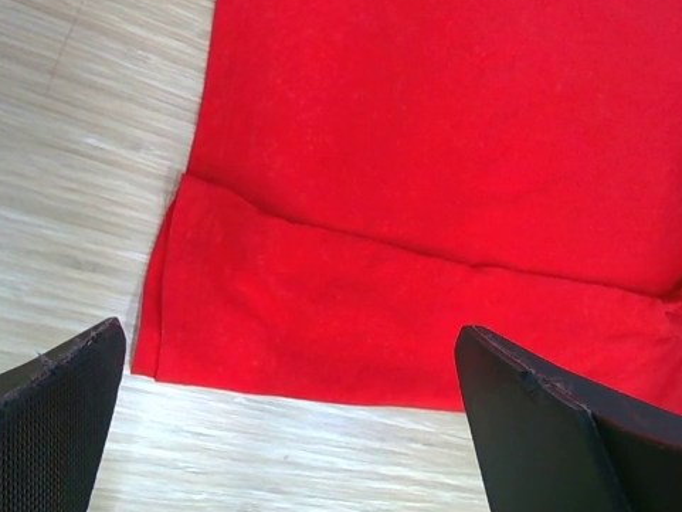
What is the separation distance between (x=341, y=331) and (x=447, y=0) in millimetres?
212

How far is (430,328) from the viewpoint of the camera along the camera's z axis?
366mm

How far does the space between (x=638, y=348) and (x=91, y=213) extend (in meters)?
0.40

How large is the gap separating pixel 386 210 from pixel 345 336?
0.08 meters

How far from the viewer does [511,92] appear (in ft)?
1.21

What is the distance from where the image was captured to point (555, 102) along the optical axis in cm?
38.2

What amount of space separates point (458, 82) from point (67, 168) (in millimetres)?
236

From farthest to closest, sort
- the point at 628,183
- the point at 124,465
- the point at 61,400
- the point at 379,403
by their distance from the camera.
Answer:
the point at 628,183
the point at 379,403
the point at 124,465
the point at 61,400

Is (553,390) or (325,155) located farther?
(325,155)

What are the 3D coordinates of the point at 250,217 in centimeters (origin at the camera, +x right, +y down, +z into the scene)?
(-5.2, -2.2, 31.5)

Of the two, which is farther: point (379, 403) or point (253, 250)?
point (379, 403)

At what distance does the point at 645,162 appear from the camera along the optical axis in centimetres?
41.6

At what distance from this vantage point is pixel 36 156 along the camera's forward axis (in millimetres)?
273

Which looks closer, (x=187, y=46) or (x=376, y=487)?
(x=187, y=46)

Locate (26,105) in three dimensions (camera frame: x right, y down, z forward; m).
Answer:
(-0.158, -0.075, 0.269)

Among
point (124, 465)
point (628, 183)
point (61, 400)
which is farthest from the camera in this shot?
point (628, 183)

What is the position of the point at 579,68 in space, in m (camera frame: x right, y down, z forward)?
(0.160, -0.126, 0.385)

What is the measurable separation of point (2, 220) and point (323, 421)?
0.710ft

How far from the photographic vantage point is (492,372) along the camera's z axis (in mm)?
124

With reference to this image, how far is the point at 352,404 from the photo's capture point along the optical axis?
1.154 feet

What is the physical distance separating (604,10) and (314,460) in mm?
356

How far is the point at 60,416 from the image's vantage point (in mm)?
103

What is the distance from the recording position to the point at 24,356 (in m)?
0.28
